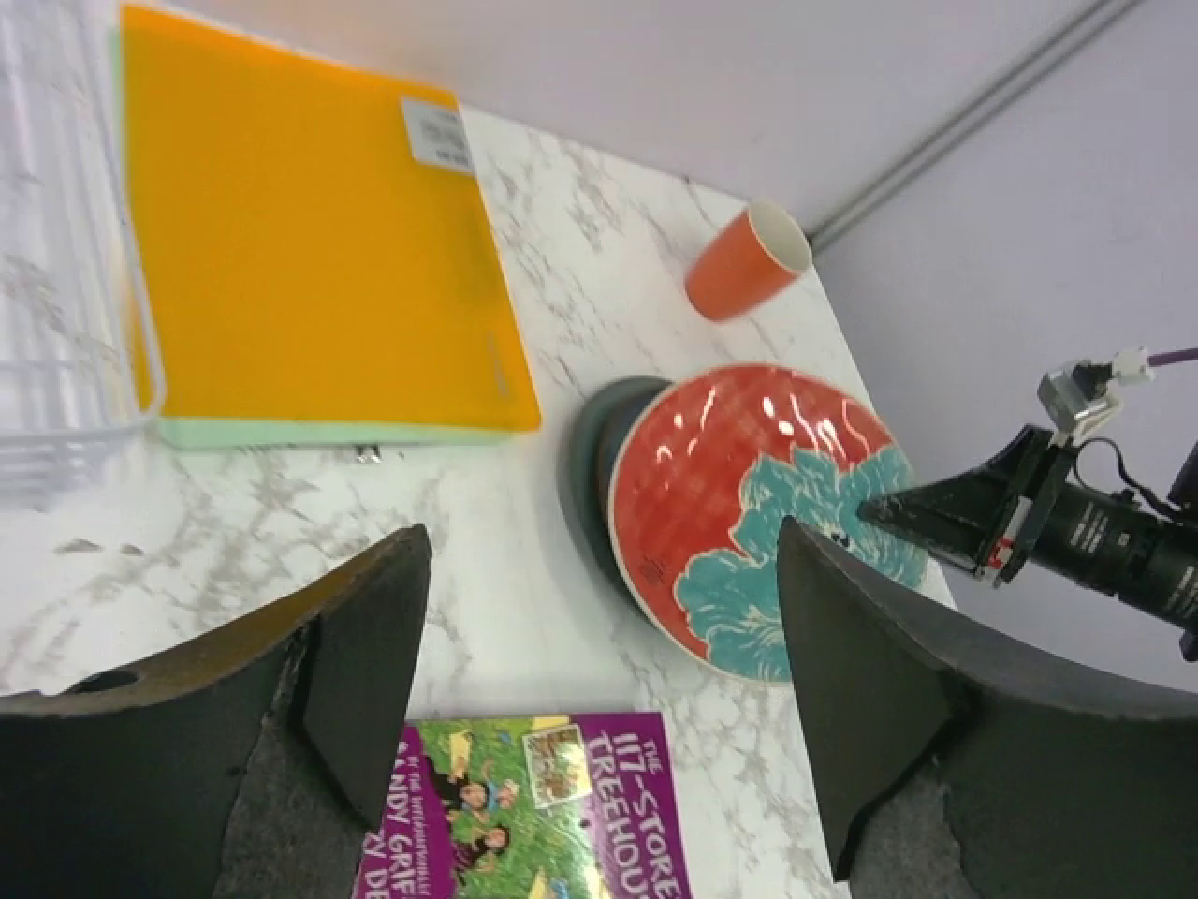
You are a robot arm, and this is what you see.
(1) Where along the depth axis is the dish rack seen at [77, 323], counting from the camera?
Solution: 38.0 centimeters
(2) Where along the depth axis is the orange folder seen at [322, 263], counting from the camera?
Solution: 46.8 centimeters
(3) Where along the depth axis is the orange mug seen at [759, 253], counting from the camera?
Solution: 64.6 centimeters
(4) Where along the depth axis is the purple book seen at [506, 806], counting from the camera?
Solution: 38.0 centimeters
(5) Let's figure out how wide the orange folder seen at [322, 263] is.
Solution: 23.5 centimeters
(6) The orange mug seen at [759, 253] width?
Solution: 7.4 centimeters
